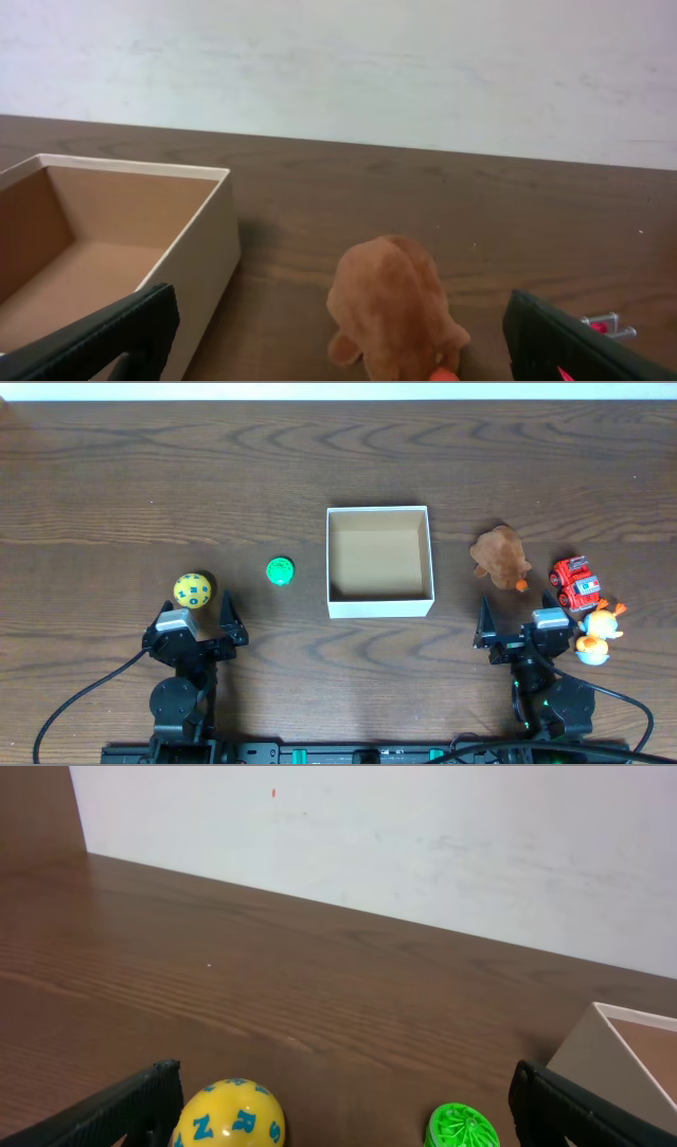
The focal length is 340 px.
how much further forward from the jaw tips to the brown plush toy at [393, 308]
3.8 inches

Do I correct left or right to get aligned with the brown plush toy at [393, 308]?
right

